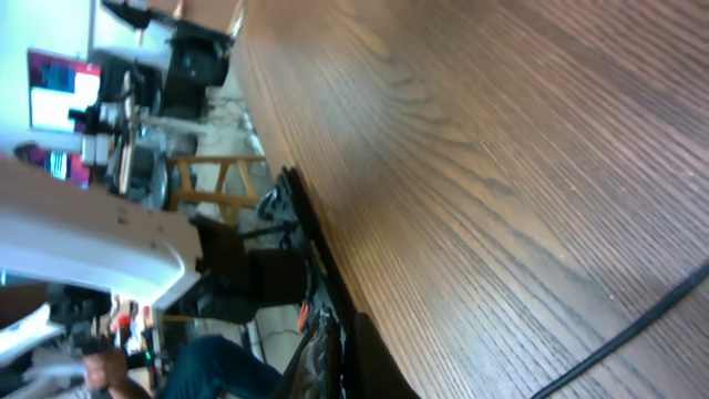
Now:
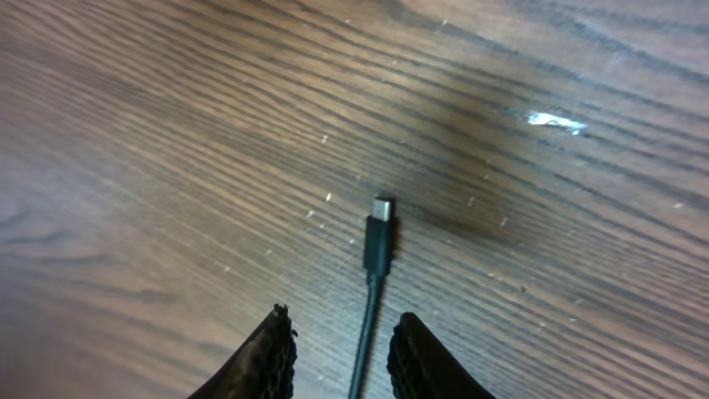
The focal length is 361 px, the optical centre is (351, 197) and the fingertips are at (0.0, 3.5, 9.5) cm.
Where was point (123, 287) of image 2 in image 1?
[475, 171]
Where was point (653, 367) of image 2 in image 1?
out of view
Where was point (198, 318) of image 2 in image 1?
[524, 213]
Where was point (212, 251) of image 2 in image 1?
[567, 171]
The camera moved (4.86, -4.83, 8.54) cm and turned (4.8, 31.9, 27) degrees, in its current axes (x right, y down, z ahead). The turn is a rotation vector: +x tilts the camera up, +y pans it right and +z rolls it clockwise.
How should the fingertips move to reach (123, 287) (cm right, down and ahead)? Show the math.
Match in image 1: (475, 171)
Lens distortion: small
Corrected for the turn = (475, 171) rotated by (-4.8, -31.9, -27) degrees = (258, 196)
Shift in x = 258 - 123 = 135 px
Pixels from centre = 258 - 351 = -93 px
Depth = (focal length * move right - pixels from centre * move ahead) / shift = (361 * 4.86 - (-93) * 8.54) / 135 = (1754.46 - (-794.22)) / 135 = 2548.68 / 135 = 18.9 cm
Right of the camera = (x - centre x) * depth / focal length = (123 - 351) * 18.9 / 361 = -11.9 cm
Down from the camera = (y - centre y) * depth / focal length = (287 - 197) * 18.9 / 361 = 4.7 cm
Offset = (right, down, depth) - fingertips = (-11.9, 4.7, 18.9) - (0.0, 3.5, 9.5) = (-11.9, 1.2, 9.4) cm
Between the fingers? no
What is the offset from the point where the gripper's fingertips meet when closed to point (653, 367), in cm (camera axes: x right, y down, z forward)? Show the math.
Match in image 1: out of view, so can't triangulate
Depth by eye: about 11.4 cm
Right of the camera = (x - centre x) * depth / focal length = (653 - 351) * 11.4 / 361 = 9.5 cm
Down from the camera = (y - centre y) * depth / focal length = (367 - 197) * 11.4 / 361 = 5.4 cm
Offset = (right, down, depth) - fingertips = (9.5, 5.4, 11.4) - (0.0, 3.5, 9.5) = (9.5, 1.9, 1.9) cm
Between the fingers? no
